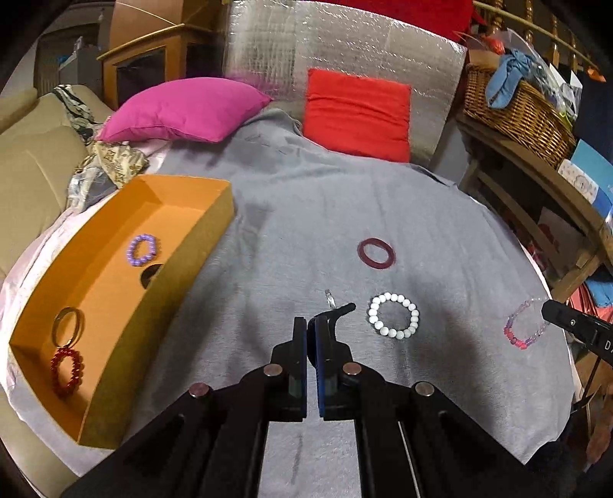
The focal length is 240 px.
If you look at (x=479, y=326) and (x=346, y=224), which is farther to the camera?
(x=346, y=224)

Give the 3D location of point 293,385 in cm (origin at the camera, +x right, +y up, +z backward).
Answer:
(-0.4, -3.9, -6.9)

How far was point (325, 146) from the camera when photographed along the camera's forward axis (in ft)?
2.277

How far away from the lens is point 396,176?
0.565 m

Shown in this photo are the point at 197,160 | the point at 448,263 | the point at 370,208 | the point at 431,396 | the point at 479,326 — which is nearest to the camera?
the point at 431,396

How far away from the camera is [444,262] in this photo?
1.102ft

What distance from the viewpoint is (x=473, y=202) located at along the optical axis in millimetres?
543

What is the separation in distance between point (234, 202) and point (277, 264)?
0.477 ft

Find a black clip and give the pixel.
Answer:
(339, 310)

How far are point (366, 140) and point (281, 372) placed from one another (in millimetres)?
796

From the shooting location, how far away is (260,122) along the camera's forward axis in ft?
1.804

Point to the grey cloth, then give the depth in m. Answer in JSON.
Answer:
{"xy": [383, 199], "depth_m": 0.449}

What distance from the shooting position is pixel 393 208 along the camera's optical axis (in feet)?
1.410

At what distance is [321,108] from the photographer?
2.284 ft

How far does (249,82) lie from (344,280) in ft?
3.020

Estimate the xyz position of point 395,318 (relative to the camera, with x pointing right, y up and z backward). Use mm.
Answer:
(103, -63, -255)

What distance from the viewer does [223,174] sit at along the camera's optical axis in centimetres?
45.7

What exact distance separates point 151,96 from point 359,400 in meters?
0.645

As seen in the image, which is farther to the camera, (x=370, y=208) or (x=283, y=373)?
(x=370, y=208)
